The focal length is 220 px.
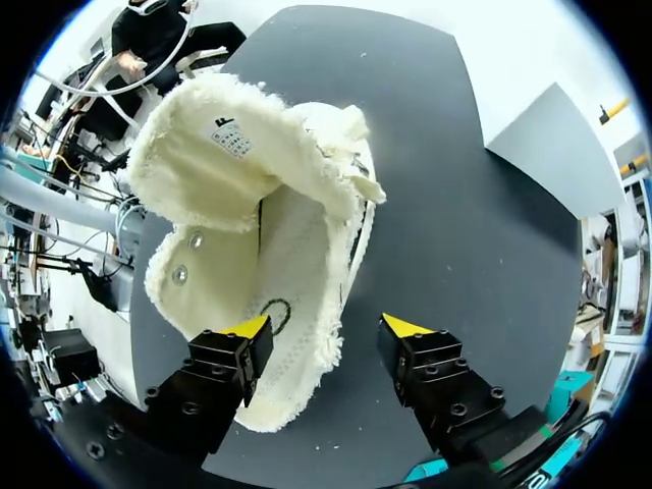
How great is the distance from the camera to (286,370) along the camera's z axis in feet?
0.501

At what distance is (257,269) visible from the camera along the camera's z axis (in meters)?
0.168

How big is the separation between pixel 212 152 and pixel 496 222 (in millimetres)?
255

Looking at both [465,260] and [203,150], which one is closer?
[203,150]

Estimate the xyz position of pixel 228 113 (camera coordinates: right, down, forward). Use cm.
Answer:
(-3.7, -4.8, 6.4)

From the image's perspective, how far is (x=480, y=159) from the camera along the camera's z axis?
192mm

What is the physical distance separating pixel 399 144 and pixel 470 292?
6.36 inches

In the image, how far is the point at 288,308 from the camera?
161 mm

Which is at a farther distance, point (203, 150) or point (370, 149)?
point (370, 149)

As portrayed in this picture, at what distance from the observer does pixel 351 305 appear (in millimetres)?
170

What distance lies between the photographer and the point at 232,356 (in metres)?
0.065

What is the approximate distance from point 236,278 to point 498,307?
250 millimetres

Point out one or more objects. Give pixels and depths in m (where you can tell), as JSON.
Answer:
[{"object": "tongue", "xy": [219, 152], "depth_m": 0.081}, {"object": "shoe", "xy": [245, 204]}]

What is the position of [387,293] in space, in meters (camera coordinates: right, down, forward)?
(0.050, 0.043, 0.171)

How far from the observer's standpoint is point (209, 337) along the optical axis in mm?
73

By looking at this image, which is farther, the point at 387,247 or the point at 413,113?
the point at 413,113

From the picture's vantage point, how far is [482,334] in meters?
0.164

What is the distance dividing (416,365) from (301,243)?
0.129 m
